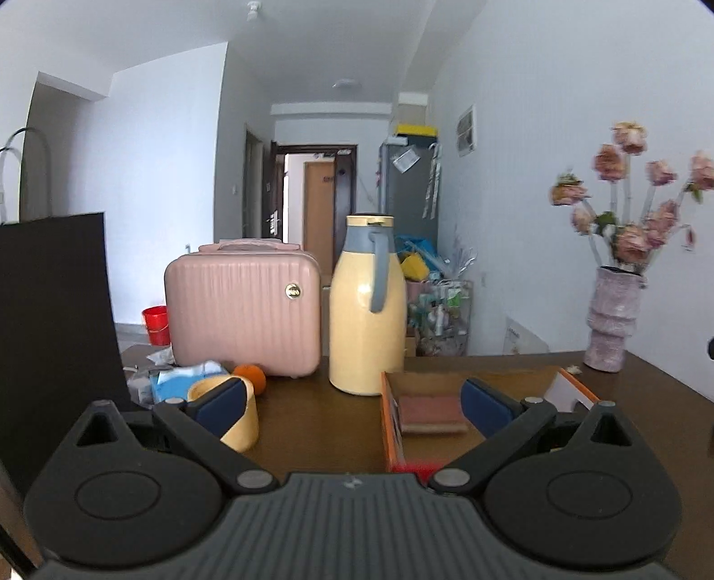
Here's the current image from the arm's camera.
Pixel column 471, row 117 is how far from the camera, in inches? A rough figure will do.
81 in
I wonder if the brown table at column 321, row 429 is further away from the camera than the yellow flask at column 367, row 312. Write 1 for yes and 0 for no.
0
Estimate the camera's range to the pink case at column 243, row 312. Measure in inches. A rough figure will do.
23 in
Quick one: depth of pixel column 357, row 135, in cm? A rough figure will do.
445 cm
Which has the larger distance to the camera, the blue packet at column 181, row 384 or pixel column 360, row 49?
Pixel column 360, row 49
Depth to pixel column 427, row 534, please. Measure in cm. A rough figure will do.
4 cm
